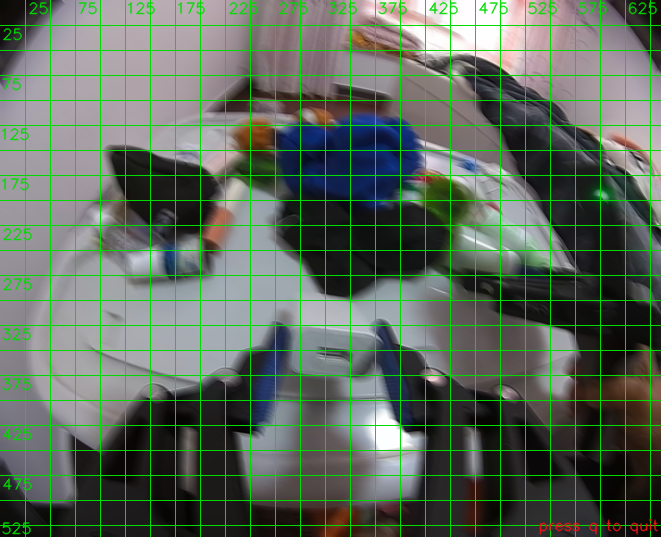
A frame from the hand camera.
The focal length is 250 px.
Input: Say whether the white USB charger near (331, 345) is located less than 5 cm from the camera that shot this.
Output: no
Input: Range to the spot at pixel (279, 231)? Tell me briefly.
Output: Approximately 19.7 cm.
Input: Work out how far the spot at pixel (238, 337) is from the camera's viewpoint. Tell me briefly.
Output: 14.6 cm.
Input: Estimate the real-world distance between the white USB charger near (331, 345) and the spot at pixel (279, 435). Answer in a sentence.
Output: The distance is about 6.8 cm.
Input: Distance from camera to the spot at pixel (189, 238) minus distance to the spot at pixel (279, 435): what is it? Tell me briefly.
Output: By about 6.9 cm.
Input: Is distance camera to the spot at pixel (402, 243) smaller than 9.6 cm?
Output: no
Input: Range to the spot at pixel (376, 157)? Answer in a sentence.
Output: It's about 19.4 cm away.
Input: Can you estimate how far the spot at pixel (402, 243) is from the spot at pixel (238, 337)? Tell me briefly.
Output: approx 13.5 cm
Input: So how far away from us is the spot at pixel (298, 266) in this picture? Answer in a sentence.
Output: The depth is 19.0 cm.
